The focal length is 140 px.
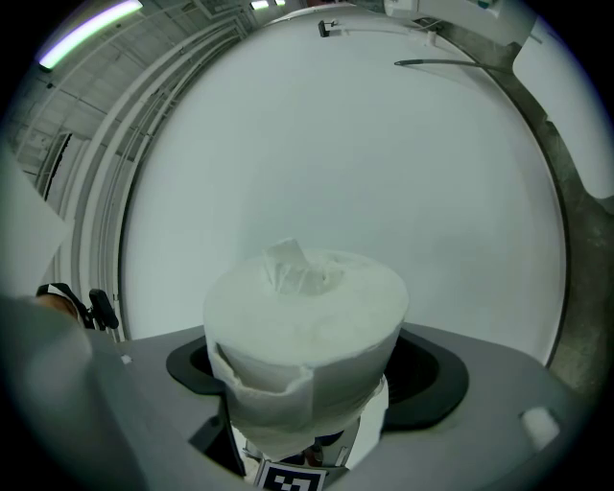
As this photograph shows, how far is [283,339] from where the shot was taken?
0.049m

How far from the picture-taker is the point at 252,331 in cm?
5.2

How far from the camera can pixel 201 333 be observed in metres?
0.065

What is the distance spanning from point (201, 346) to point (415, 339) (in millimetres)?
110

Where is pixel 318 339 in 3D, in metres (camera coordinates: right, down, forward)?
(0.004, 0.036, 0.049)

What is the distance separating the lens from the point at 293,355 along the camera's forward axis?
0.144 ft

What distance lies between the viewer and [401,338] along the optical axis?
61 millimetres

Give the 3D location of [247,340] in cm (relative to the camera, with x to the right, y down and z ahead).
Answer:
(-2.4, 3.7, 4.9)

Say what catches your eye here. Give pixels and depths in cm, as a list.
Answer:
- new toilet paper roll (305, 331): 5.2 cm

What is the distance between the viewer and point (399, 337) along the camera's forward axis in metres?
0.062

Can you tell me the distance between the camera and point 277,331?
52mm

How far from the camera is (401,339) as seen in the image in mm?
61
